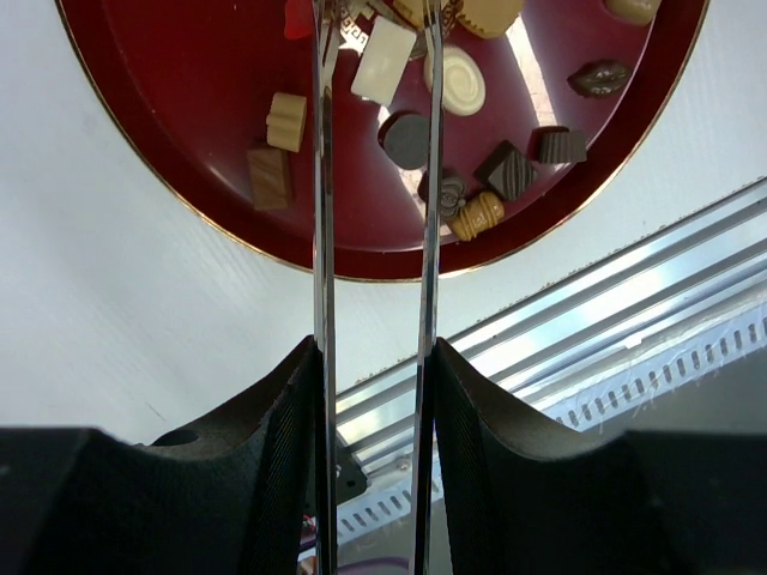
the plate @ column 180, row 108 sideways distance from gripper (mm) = left: 101
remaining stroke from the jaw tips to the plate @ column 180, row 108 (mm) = 147
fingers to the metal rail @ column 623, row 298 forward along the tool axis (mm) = 118
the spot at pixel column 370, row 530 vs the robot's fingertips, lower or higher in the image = lower
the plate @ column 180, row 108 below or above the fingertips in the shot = above
